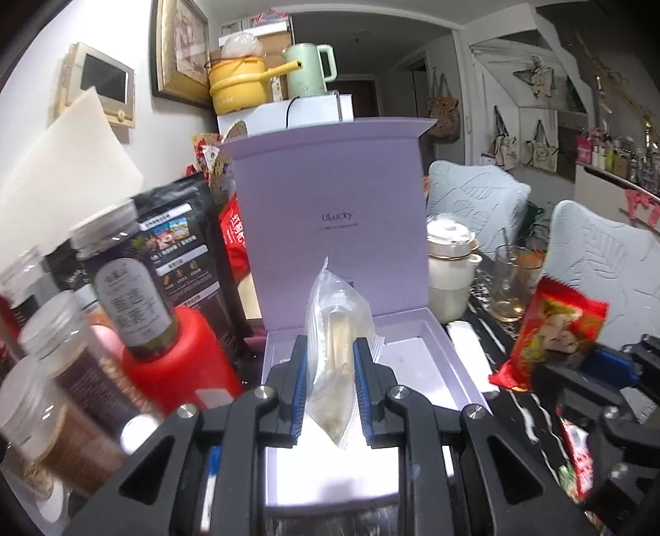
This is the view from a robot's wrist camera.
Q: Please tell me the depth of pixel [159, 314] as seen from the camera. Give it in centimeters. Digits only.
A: 16.1
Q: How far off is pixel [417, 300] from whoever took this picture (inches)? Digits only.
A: 12.8
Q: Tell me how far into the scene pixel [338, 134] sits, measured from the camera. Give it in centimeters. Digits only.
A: 24.1
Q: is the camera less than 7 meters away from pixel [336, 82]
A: Yes.
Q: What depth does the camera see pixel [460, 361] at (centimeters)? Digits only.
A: 24.6
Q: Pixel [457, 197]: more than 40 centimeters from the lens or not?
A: Yes.
